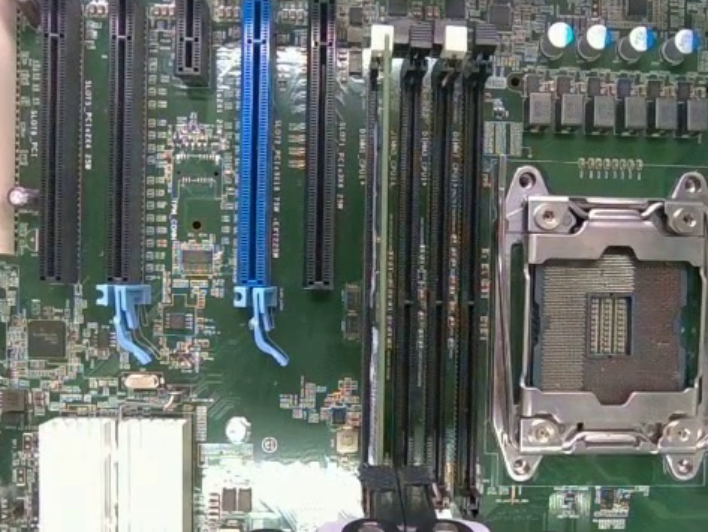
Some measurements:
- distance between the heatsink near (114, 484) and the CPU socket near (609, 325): 16.5 cm.
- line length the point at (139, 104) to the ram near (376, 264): 9.1 cm.
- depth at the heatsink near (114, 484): 17.9 cm.
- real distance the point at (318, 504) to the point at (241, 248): 8.7 cm.
